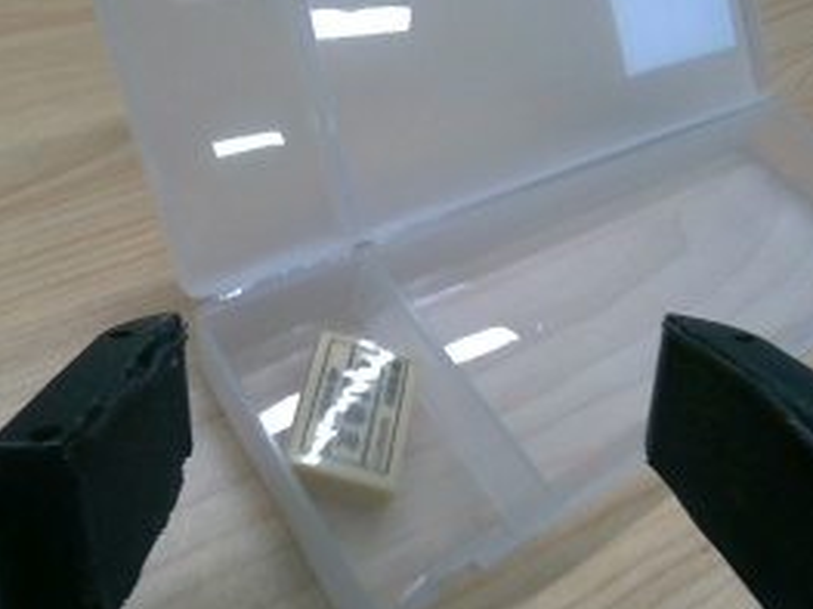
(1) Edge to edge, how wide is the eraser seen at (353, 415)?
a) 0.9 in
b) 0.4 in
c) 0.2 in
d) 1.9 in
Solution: a
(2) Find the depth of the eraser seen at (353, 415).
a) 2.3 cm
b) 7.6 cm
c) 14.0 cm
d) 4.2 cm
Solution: c
